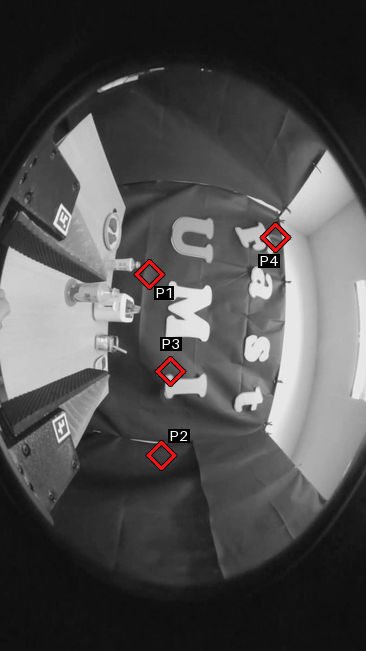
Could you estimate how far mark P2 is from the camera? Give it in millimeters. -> ~855 millimetres
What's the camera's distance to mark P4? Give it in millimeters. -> ~1101 millimetres
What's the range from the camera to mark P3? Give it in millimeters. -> ~1011 millimetres
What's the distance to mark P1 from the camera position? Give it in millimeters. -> ~966 millimetres
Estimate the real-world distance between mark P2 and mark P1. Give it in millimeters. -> ~1109 millimetres
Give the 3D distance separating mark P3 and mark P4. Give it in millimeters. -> ~1388 millimetres
